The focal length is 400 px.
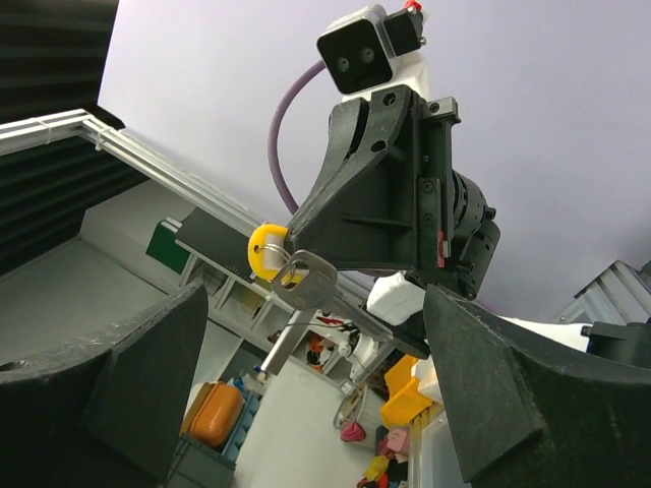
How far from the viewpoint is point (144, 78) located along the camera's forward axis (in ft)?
2.227

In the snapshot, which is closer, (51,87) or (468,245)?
(468,245)

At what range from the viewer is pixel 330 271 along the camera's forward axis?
0.502 feet

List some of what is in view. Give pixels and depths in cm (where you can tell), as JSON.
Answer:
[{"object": "keyring", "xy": [287, 266]}, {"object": "yellow cap", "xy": [265, 249], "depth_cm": 15.5}, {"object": "silver key", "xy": [302, 288], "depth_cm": 15.6}]

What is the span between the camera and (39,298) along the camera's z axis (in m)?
2.782

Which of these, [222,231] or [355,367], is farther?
[355,367]

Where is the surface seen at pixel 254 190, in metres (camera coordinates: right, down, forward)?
(-0.124, -0.094, 0.729)

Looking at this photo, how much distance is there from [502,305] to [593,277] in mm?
154

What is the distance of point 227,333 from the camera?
317.7 cm

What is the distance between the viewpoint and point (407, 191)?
21.5 centimetres

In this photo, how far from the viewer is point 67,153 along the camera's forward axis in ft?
9.262

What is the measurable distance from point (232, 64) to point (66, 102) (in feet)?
7.925

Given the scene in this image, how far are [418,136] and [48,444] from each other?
0.674 feet

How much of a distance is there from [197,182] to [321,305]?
62.6 centimetres

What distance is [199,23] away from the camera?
0.618 meters

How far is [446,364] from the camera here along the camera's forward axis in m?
0.123

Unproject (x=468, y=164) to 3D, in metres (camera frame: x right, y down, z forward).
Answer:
(0.231, -0.125, 0.635)
